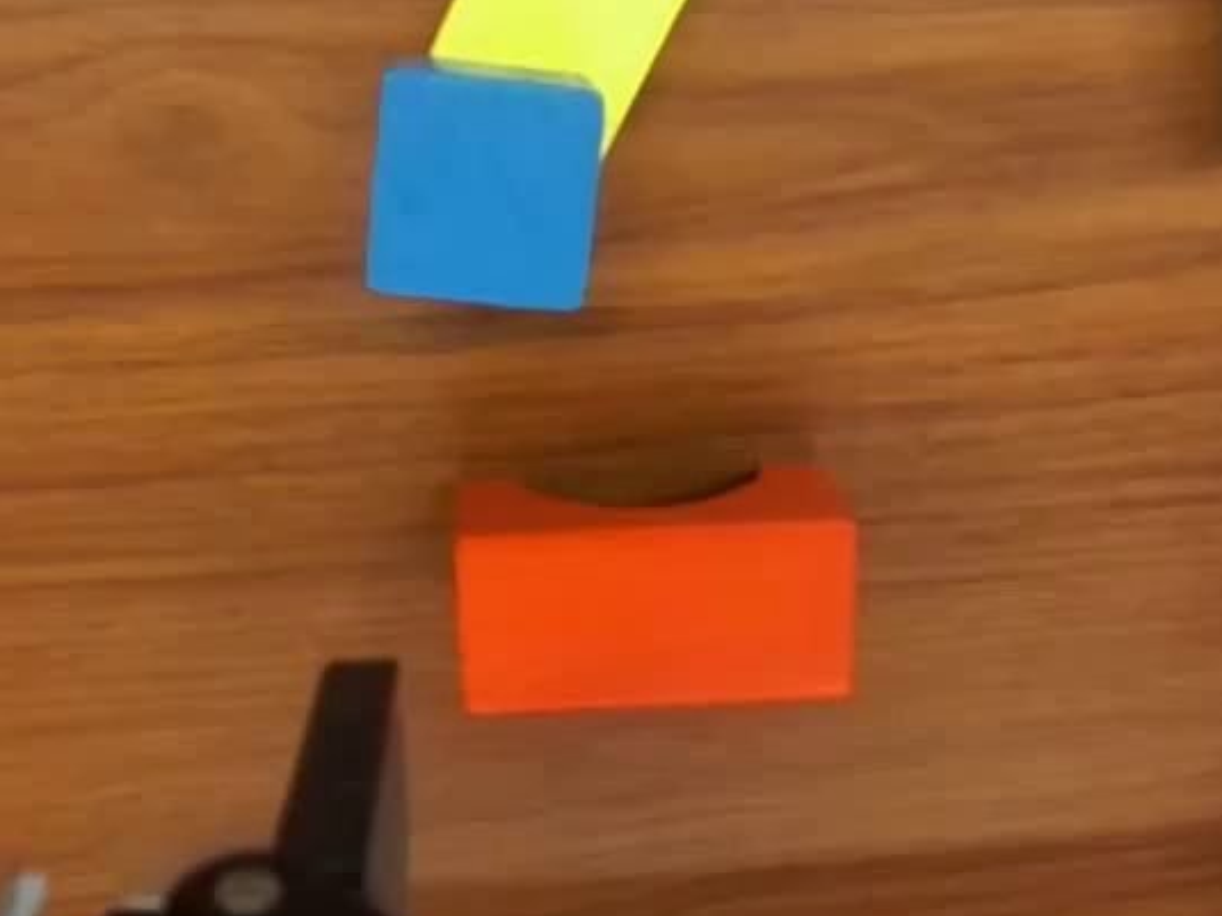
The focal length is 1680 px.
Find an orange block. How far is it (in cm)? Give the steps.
Pixel: (636, 608)
Edges: (456, 599), (856, 581)
Size in pixels = sqrt((856 - 456)^2 + (599 - 581)^2) = 400 px
Real size ≈ 5.7 cm
Depth = focal length * real size / size in pixels = 1680 * 5.7 / 400 = 23.9 cm
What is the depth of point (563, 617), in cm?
24.0
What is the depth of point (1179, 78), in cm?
25.7
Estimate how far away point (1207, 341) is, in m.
0.268
